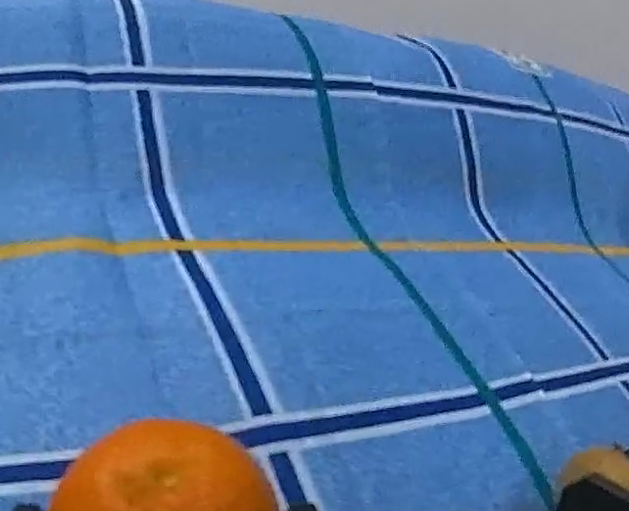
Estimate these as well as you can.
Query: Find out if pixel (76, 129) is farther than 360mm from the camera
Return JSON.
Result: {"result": false}
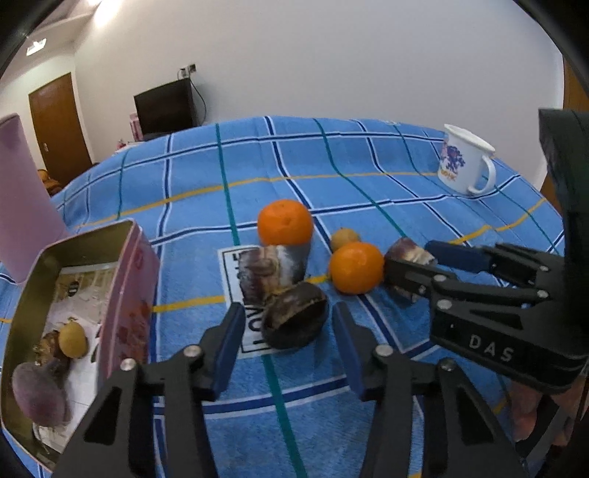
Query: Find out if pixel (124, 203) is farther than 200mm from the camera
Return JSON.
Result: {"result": true}
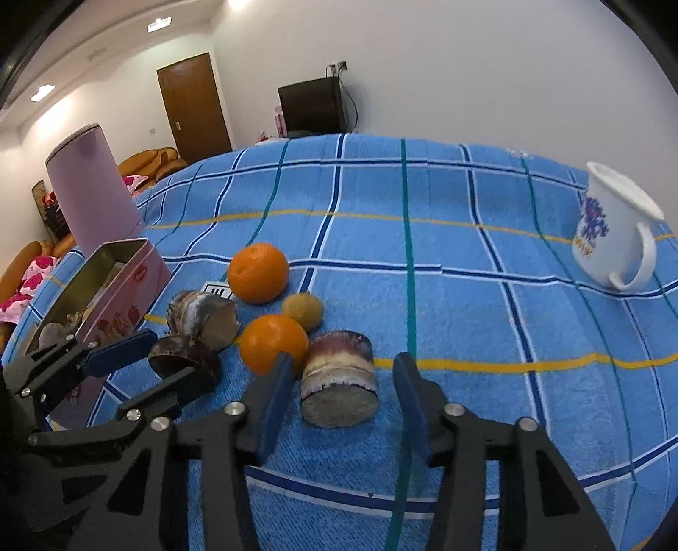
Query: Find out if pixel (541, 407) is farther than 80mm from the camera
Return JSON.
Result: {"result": true}
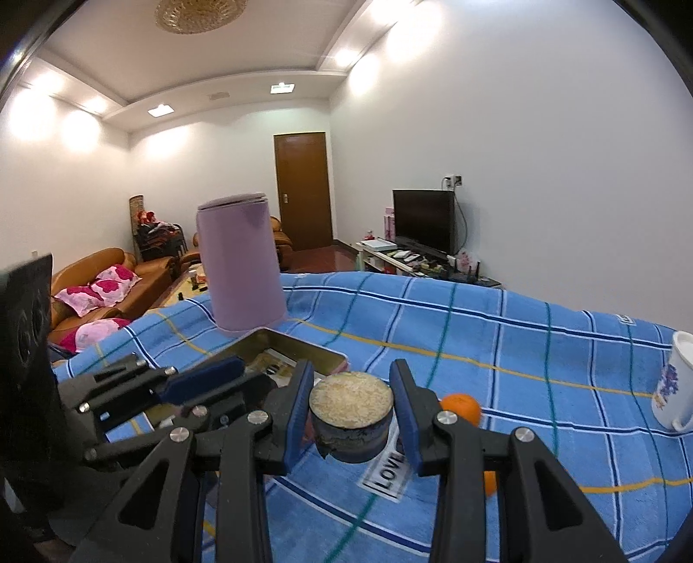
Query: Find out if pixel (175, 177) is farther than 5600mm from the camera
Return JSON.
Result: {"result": false}
